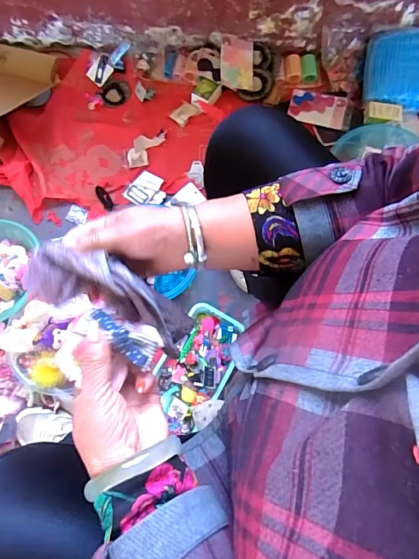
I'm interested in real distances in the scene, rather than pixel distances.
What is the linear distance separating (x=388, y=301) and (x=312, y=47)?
3.401ft

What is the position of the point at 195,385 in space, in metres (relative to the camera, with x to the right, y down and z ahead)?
(-0.031, 0.194, 0.729)

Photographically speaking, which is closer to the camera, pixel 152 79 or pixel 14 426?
pixel 14 426

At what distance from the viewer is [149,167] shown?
0.920 meters

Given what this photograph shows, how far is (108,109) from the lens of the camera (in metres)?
0.978

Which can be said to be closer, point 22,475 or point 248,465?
point 248,465

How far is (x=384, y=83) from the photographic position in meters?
0.908

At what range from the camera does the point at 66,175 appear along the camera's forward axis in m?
0.918

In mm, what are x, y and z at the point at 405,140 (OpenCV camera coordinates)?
(468, -345, 887)

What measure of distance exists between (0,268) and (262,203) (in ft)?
2.290

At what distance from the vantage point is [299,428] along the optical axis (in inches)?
8.52

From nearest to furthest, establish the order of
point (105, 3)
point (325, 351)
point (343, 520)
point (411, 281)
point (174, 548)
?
point (343, 520) < point (411, 281) < point (325, 351) < point (174, 548) < point (105, 3)

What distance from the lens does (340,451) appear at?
18.6cm

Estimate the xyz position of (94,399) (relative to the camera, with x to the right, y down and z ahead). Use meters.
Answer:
(-0.088, 0.087, 0.283)

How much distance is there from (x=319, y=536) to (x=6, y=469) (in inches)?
11.27

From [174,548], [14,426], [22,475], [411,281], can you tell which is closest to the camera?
[411,281]

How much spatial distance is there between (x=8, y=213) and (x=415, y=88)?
3.481 feet

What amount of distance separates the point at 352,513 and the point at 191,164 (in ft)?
2.834

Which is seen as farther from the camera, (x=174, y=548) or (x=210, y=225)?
(x=210, y=225)

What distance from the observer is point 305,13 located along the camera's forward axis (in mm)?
890

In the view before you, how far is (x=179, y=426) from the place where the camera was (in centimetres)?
72.8

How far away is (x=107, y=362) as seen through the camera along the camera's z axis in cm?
29.7

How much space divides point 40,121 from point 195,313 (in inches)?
26.90
